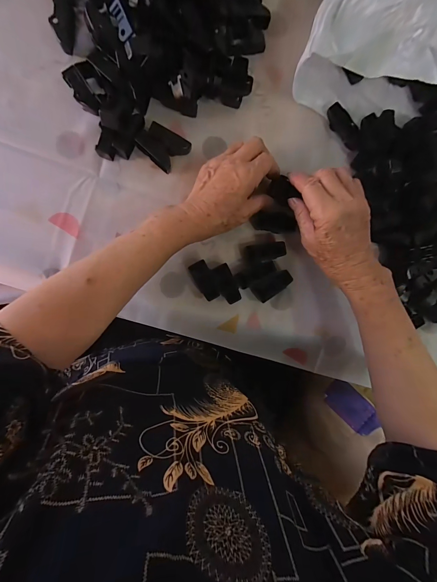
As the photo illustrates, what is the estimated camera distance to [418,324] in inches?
14.85

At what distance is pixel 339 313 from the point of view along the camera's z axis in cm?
36.8

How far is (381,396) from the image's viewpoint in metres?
0.313

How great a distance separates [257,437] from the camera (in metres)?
0.281

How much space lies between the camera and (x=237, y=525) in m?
0.192

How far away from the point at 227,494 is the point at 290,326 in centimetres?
21.6

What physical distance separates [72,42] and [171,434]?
17.45 inches

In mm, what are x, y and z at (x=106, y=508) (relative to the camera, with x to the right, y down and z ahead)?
(-70, 136, 170)

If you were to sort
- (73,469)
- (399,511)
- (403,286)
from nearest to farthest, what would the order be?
1. (73,469)
2. (399,511)
3. (403,286)

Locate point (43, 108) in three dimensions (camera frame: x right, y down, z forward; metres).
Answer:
(-0.205, -0.214, 0.320)

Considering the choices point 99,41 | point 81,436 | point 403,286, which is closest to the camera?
point 81,436

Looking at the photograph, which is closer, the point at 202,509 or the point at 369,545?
the point at 202,509

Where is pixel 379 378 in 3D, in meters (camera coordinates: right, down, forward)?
(0.183, 0.099, 0.309)

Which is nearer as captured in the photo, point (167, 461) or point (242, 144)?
point (167, 461)

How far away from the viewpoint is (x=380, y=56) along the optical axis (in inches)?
11.44

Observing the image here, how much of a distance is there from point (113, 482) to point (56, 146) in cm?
35.3

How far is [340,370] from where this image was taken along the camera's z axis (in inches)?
15.38

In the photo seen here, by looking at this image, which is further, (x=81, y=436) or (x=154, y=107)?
(x=154, y=107)

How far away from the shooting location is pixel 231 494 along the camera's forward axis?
213 millimetres

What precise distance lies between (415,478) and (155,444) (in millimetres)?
236

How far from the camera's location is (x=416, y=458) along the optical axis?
0.269m

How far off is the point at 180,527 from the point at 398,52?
0.467m

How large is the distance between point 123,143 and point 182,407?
0.993 ft
